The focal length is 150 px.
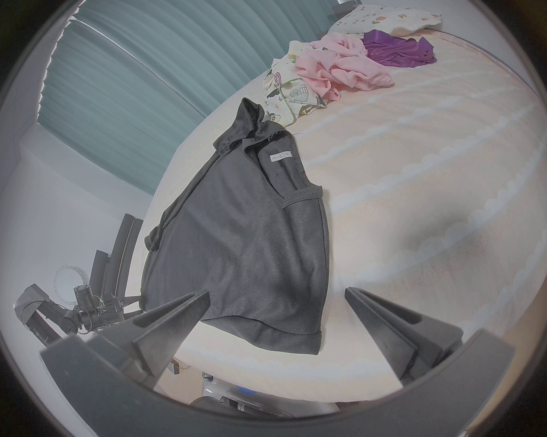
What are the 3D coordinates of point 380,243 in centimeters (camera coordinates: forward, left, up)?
(11.1, -9.4, -2.1)

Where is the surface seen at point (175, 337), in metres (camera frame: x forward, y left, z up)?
(0.052, 0.048, -0.059)

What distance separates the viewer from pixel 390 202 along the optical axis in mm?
118

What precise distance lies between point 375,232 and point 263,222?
12.6 centimetres

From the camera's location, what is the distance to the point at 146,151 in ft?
4.673

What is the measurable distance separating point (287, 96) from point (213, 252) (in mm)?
323

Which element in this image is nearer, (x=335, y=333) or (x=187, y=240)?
(x=335, y=333)

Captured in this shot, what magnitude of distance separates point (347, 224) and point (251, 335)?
148 millimetres

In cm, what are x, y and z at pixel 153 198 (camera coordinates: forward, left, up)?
(85.0, 83.0, 14.6)

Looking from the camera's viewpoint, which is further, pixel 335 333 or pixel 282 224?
pixel 282 224

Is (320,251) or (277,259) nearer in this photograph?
(320,251)

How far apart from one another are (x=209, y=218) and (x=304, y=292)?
218mm

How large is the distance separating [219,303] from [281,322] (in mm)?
96

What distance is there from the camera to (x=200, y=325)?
7.03 inches

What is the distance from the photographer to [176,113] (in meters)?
1.161

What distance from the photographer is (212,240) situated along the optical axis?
0.234 meters

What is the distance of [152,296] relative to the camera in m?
0.298

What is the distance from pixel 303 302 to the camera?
119 millimetres

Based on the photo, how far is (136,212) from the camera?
5.653 ft

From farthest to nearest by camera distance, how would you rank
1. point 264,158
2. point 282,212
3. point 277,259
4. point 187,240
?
point 187,240
point 264,158
point 282,212
point 277,259

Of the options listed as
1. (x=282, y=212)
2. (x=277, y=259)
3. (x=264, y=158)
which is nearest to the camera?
(x=277, y=259)

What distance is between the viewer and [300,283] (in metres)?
0.127

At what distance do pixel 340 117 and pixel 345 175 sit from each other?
121mm
